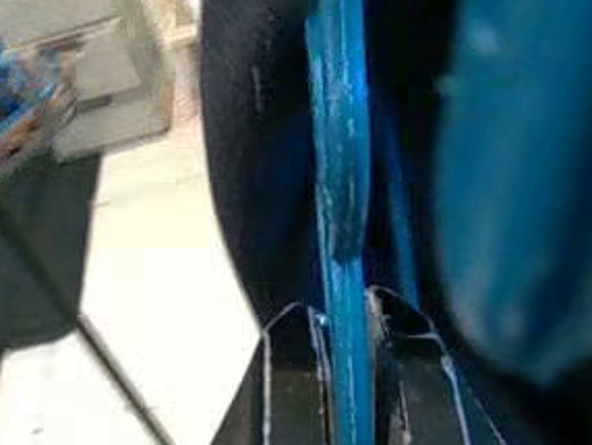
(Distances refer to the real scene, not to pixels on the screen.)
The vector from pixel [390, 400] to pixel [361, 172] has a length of 2.4cm.
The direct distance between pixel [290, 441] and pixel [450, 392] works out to 1.7cm.
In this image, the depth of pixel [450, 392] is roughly 8.3cm.
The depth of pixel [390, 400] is 8.6cm.
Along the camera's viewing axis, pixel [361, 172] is 9.0cm out.
